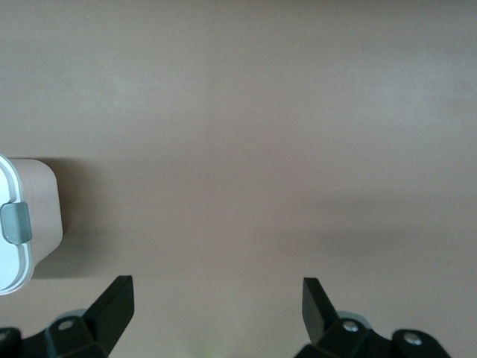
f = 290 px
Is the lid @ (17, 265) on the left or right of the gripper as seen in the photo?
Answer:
Left, judging by the image.
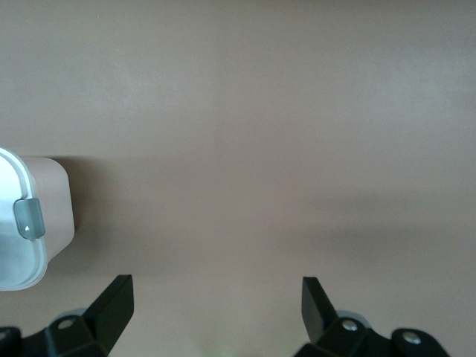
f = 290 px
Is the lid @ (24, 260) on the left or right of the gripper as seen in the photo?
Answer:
Left, judging by the image.
